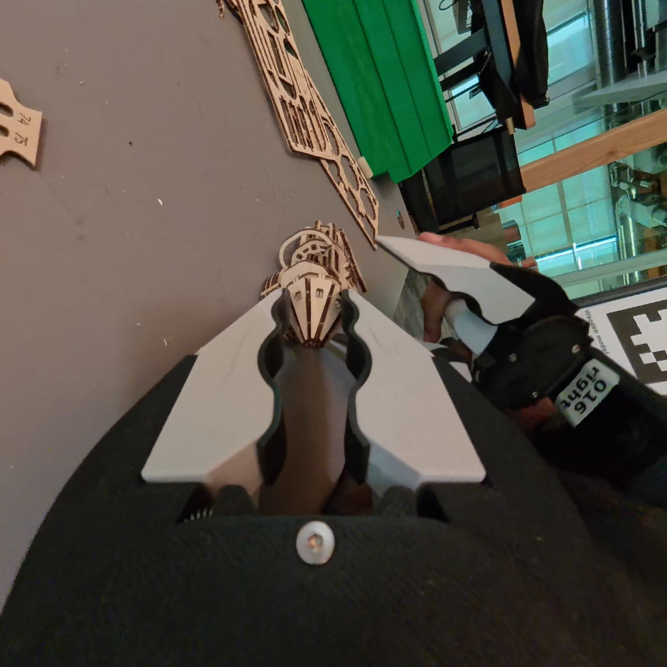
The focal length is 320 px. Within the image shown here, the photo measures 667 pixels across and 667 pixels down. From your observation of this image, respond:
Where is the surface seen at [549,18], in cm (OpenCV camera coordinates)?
(320.9, -471.4, 480.6)

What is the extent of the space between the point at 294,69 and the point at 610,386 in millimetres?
325

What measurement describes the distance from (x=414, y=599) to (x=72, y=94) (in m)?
0.172

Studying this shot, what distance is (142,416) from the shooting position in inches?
2.92

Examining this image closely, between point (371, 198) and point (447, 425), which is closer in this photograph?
point (447, 425)

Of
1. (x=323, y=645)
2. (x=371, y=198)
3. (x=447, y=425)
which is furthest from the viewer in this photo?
(x=371, y=198)

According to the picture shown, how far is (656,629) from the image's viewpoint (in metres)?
0.162

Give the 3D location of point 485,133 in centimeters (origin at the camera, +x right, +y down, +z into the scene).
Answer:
(95.0, -126.8, 203.9)

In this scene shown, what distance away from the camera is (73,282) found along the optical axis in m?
0.098

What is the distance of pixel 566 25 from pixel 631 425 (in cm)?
724.8

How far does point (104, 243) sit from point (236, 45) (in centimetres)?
18.9

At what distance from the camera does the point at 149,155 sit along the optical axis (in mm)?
131

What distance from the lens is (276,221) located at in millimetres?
204

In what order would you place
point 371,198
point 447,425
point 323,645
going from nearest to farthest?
point 323,645 < point 447,425 < point 371,198

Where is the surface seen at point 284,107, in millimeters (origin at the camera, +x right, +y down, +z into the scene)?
(-39, -176, 243)

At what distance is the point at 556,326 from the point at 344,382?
139mm

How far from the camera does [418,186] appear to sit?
201.5 centimetres

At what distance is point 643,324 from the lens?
0.666m

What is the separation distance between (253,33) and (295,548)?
11.63 inches

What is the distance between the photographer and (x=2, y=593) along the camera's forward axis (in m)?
0.073

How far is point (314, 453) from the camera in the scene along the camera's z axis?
18.9 centimetres
